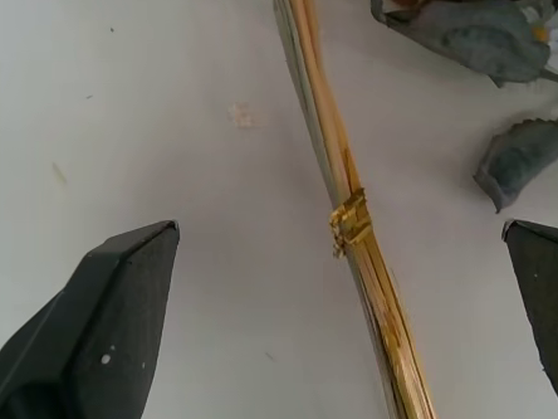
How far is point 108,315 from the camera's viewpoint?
6.9 centimetres

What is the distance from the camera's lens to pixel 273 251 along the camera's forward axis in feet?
0.418

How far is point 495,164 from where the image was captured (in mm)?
131

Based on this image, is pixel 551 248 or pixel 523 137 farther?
pixel 523 137

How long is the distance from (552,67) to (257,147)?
84mm

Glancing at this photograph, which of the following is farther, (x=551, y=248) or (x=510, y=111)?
(x=510, y=111)

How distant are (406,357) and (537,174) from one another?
0.063m

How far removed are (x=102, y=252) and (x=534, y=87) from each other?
0.120m

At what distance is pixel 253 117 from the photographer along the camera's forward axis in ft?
0.432

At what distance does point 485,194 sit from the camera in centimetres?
13.3

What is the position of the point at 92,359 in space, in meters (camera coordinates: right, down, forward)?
(-0.024, 0.019, 0.065)

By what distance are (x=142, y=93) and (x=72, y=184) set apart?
3.0cm

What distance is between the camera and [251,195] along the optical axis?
0.128m

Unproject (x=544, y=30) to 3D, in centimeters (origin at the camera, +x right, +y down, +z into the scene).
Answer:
(6.9, -4.6, 12.6)

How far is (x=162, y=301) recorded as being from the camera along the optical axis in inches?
3.78

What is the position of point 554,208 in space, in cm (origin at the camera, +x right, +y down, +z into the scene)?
(7.7, 0.0, 13.6)

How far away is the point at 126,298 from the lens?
0.076m

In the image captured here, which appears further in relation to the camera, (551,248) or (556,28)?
(556,28)

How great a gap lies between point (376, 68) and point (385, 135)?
0.018 m

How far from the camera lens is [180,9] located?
0.130m
